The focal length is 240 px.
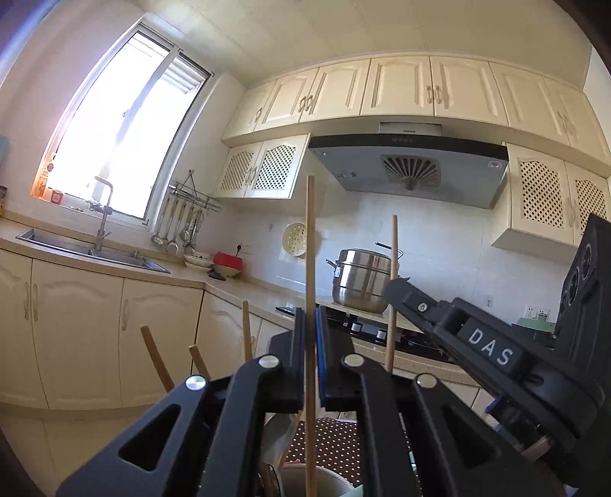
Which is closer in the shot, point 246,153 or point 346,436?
point 346,436

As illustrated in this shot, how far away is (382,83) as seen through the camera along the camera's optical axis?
38.78 inches

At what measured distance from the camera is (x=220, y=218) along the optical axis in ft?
5.794

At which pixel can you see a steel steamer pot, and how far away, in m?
[363, 279], 0.952 m

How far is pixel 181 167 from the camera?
1402mm

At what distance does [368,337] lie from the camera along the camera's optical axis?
2.616 feet

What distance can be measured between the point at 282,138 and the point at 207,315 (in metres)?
1.176

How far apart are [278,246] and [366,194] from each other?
0.707 metres

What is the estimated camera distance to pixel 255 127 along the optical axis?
1.421 m

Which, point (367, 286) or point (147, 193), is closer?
point (367, 286)

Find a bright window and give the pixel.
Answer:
[115, 145]

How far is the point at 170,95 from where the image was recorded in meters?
1.236

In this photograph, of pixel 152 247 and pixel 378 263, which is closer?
pixel 378 263

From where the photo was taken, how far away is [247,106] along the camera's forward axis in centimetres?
155.3

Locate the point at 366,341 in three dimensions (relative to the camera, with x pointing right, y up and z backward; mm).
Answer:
(200, -291, -745)

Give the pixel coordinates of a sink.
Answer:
(88, 252)

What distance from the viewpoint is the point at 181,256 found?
1.497 metres

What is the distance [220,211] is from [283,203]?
2.139 ft

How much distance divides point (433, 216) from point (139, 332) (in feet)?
5.230

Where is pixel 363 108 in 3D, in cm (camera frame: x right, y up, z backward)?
(29.0, 76.0, -101.8)

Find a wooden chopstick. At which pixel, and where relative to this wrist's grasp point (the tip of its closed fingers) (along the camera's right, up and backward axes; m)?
(310, 268), offset (0.002, 0.027, -0.021)

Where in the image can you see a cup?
(325, 480)
